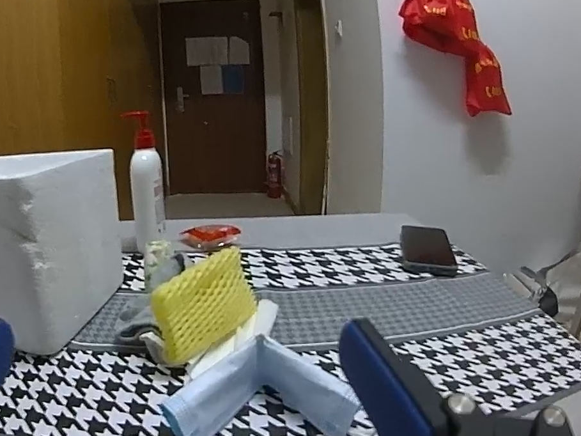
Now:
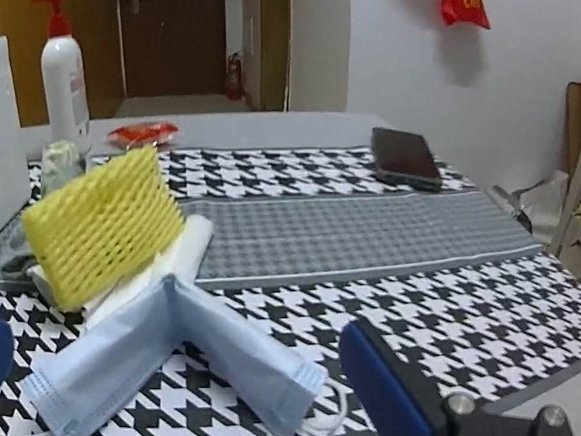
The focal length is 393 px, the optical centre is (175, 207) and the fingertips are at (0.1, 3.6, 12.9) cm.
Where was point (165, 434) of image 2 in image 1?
out of view
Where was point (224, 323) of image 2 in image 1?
[298, 364]
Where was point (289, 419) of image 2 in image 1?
[341, 425]
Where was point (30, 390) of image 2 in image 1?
[152, 418]
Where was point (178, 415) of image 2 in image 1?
[263, 431]
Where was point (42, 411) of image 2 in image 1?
[177, 423]
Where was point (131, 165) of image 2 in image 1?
[224, 261]
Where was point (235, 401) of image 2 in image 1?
[302, 422]
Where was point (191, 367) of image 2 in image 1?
[269, 401]
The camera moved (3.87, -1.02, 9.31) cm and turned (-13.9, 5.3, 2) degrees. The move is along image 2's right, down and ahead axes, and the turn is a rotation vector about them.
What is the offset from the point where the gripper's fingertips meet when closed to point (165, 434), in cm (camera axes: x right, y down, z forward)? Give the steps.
Match in image 1: out of view, so can't triangulate
Depth ≈ 15.8 cm
Right of the camera ≈ -0.5 cm
Down from the camera ≈ 10.4 cm
Offset = (right, down, depth) - fingertips = (-0.5, 10.4, 15.8) - (0.1, 3.6, 12.9) = (-0.6, 6.8, 2.9) cm
Between the fingers? no
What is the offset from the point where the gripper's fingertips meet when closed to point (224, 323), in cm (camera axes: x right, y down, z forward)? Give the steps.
Match in image 1: (298, 364)
Lens distortion: too large to triangulate
Depth ≈ 16.7 cm
Right of the camera ≈ 2.2 cm
Down from the camera ≈ 5.1 cm
Offset = (right, down, depth) - fingertips = (2.2, 5.1, 16.7) - (0.1, 3.6, 12.9) = (2.1, 1.5, 3.8) cm
Between the fingers? no
